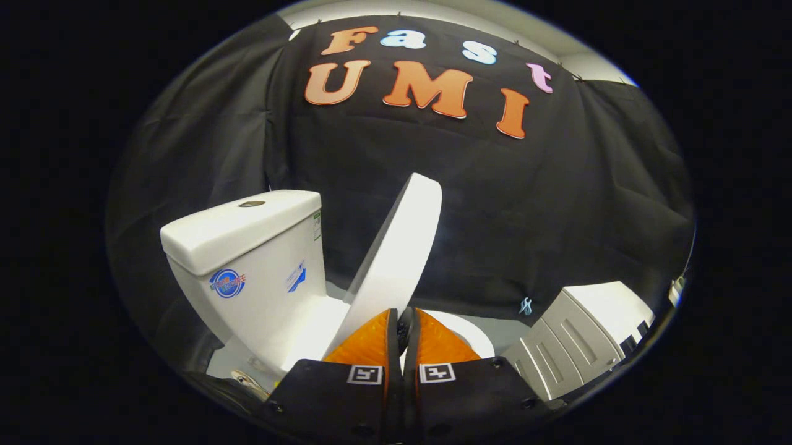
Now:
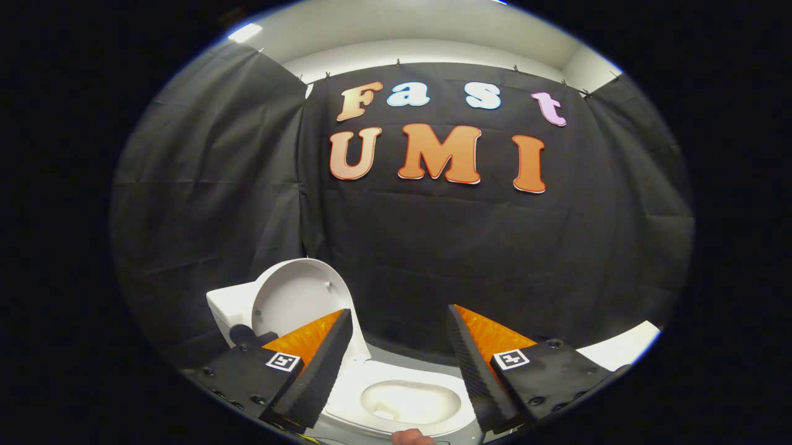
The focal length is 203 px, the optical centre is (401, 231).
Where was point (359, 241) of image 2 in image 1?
[329, 169]
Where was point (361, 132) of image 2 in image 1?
[347, 63]
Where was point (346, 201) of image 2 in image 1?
[318, 126]
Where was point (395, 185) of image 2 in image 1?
[377, 111]
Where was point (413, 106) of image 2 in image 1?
[408, 48]
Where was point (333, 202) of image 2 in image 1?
[301, 128]
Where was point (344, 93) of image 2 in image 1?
[334, 33]
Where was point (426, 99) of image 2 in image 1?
[422, 44]
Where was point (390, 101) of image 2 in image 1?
[383, 42]
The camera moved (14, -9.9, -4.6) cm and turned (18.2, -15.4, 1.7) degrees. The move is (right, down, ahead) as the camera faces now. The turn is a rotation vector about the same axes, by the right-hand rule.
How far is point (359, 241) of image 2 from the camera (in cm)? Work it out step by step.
In image 1: (329, 169)
Lens distortion: too large to triangulate
Depth ~ 110.7 cm
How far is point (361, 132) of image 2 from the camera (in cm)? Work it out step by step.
In image 1: (347, 63)
Lens distortion: too large to triangulate
Depth ~ 107.6 cm
